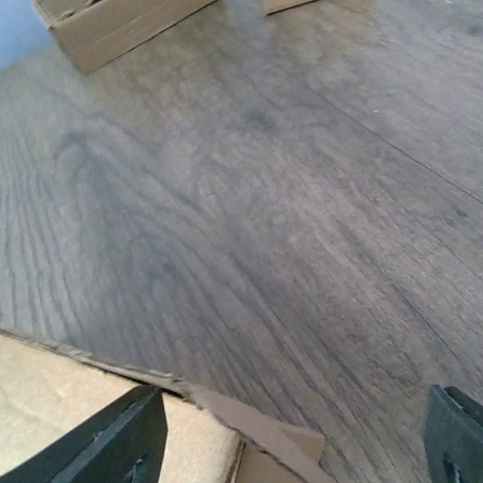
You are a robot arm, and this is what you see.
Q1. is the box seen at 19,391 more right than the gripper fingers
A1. No

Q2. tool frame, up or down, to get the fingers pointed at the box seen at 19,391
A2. Down

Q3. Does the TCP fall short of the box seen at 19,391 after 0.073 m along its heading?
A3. No

